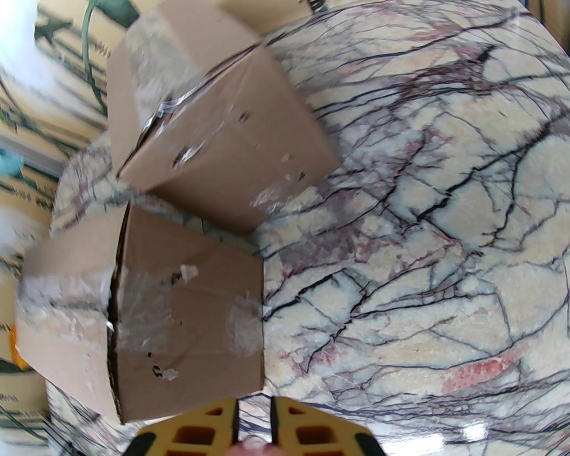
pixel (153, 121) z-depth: 6.6 in
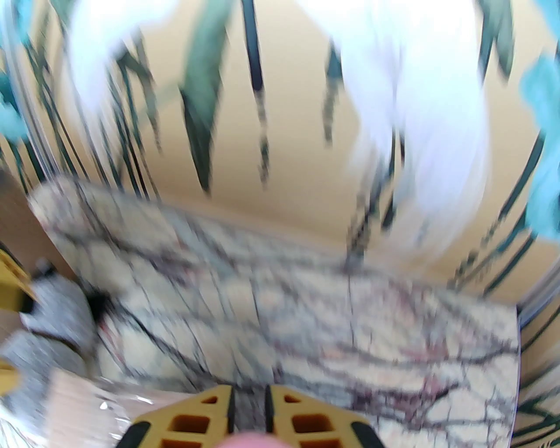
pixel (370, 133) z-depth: 12.6 in
